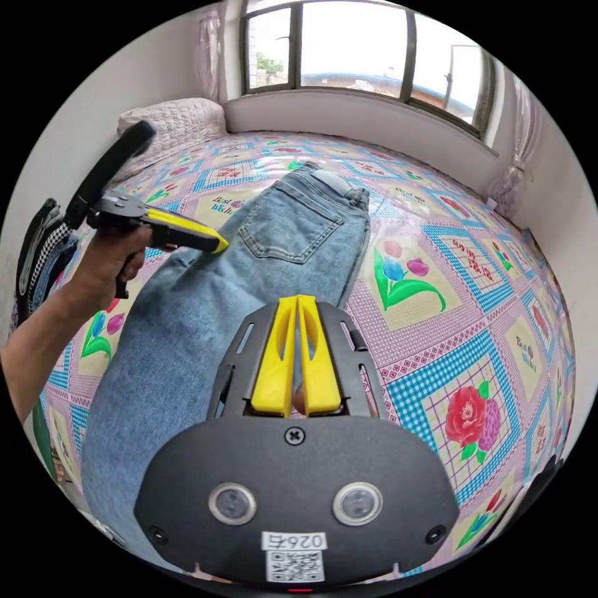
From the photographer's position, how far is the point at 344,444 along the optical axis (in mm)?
45

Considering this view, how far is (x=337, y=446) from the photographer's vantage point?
0.04 m

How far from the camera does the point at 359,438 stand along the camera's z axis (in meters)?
0.05

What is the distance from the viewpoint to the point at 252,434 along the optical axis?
48 millimetres
